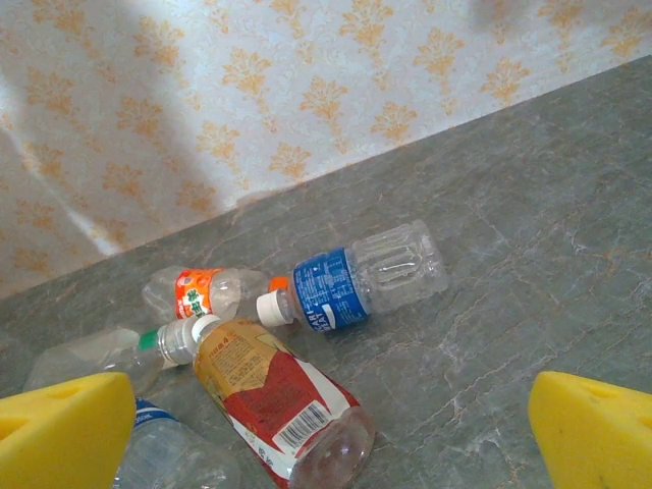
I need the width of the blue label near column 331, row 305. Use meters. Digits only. 0.046
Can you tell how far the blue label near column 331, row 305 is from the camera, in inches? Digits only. 12.5
